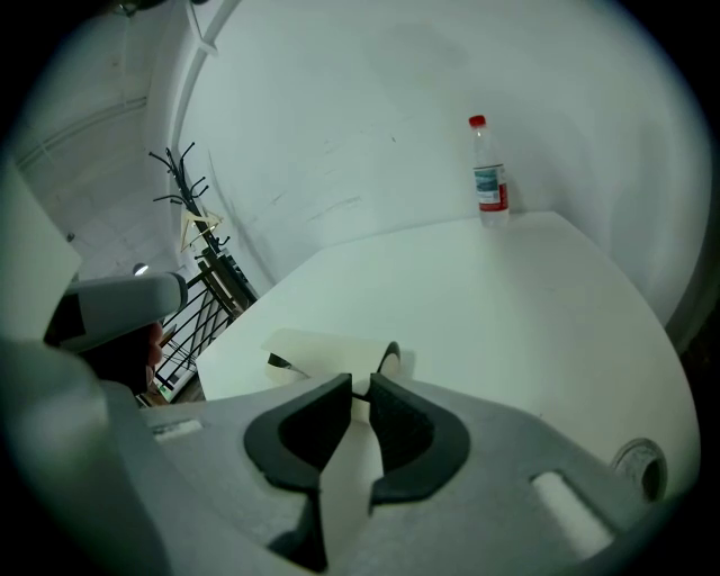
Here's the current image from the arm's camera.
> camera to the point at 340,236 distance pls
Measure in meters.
about 0.672 m
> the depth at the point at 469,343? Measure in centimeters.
about 15.8 cm
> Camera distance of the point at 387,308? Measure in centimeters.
about 25.7 cm
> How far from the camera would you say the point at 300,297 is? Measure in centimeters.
about 41.3 cm
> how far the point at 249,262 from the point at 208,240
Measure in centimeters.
about 48.2 cm
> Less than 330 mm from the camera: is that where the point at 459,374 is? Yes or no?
yes
